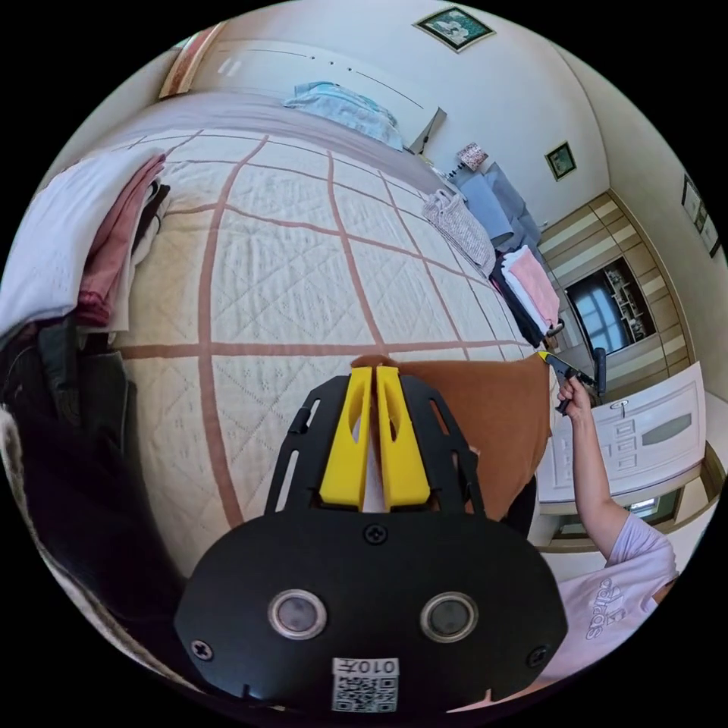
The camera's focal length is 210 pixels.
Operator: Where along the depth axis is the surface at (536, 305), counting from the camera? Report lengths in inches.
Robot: About 24.2 inches.
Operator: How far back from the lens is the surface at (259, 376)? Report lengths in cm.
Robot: About 17.7 centimeters.
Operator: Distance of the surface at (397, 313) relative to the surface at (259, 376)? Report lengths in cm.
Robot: About 21.2 centimeters.
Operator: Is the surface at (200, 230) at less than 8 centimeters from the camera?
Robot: No.
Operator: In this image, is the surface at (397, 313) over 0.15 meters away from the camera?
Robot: Yes.
